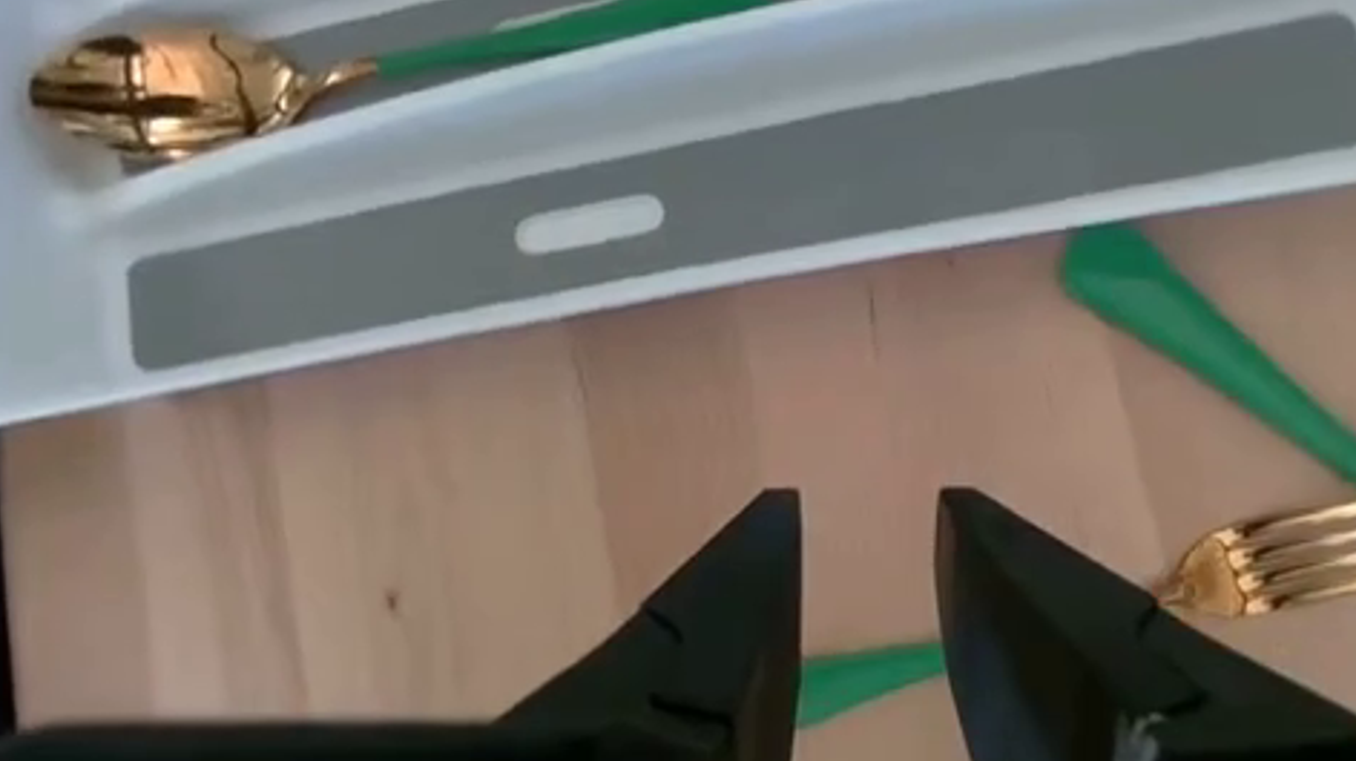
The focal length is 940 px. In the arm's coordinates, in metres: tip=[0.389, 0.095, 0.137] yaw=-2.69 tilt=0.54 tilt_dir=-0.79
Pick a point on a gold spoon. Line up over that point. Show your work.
Gold spoon: at (173, 87)
Going straight down, the gripper lands at: (931, 528)
Gap right in the picture ≈ -0.204 m
Gap up in the picture ≈ 0.120 m
Picture right, in the arm's axes = (cos(yaw), sin(yaw)) = (cos(-2.69), sin(-2.69)) = (-0.900, -0.436)
Picture up, in the arm's axes = (-sin(yaw), cos(yaw)) = (0.436, -0.900)
Move = gap right × picture right + gap up × picture up = -0.204 × (-0.900, -0.436) + 0.120 × (0.436, -0.900) = (0.236, -0.019) m
New position = tip + move = (0.389, 0.095) + (0.236, -0.019) = (0.625, 0.076) m
Length of the move = √(0.236² + (-0.019)²) = 0.237 m
Lined up before the move (within 0.02 m)? 0.237 ≥ 0.02, so no
